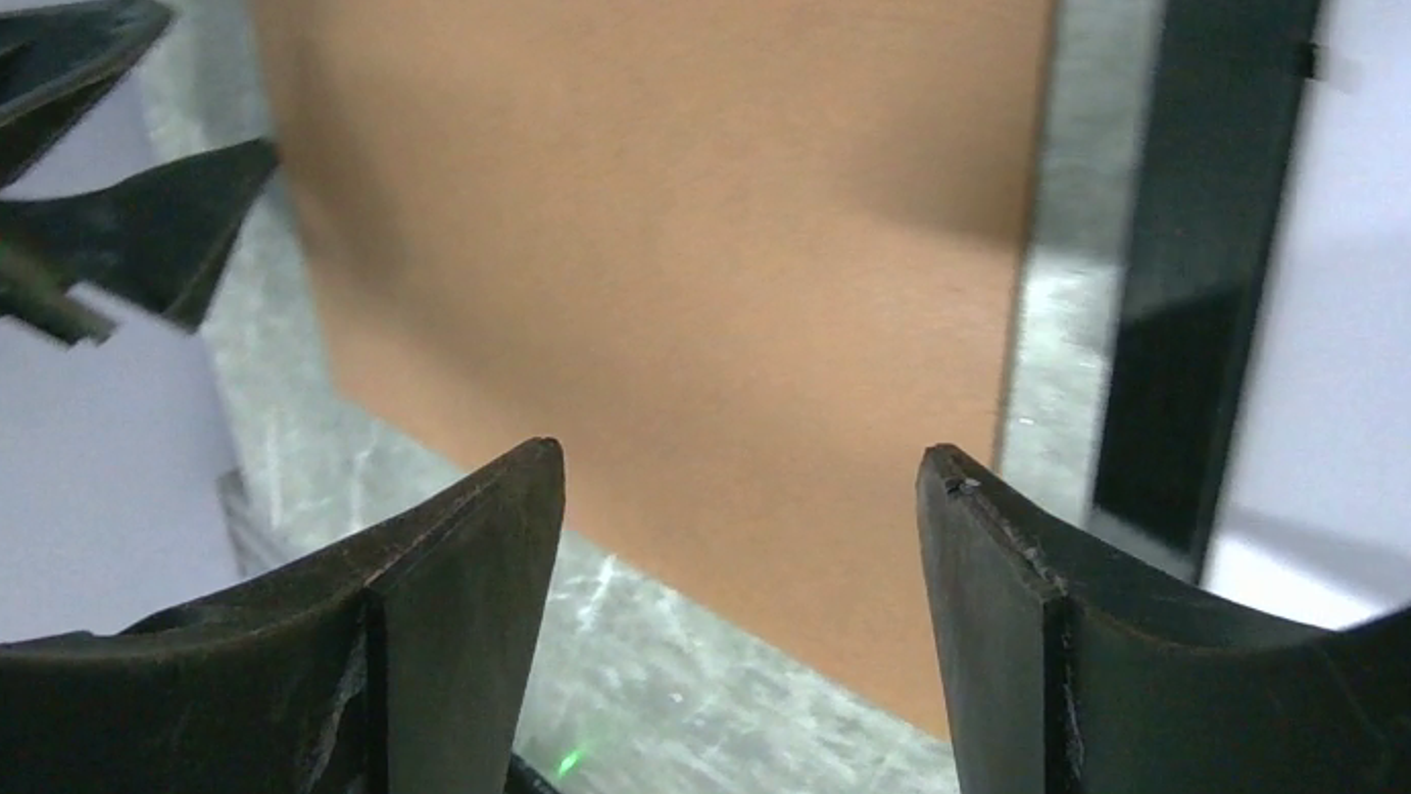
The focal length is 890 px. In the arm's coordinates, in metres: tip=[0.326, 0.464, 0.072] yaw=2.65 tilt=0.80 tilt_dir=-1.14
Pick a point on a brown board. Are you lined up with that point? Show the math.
Brown board: at (652, 80)
Where the gripper would land if lowered straight down: (920, 347)
Offset right in the picture ≈ -0.076 m
Offset up in the picture ≈ 0.050 m
Picture right, in the arm's axes = (cos(yaw), sin(yaw)) = (cos(2.65), sin(2.65)) = (-0.882, 0.472)
Picture up, in the arm's axes = (-sin(yaw), cos(yaw)) = (-0.472, -0.882)
Move = offset right × picture right + offset up × picture up = -0.076 × (-0.882, 0.472) + 0.050 × (-0.472, -0.882) = (0.043, -0.080) m
Goal = tip + move = (0.326, 0.464) + (0.043, -0.080) = (0.369, 0.384) m
Length of the move = √(0.043² + (-0.080)²) = 0.091 m
Lined up (within 0.02 m)? 0.091 ≥ 0.02, so no
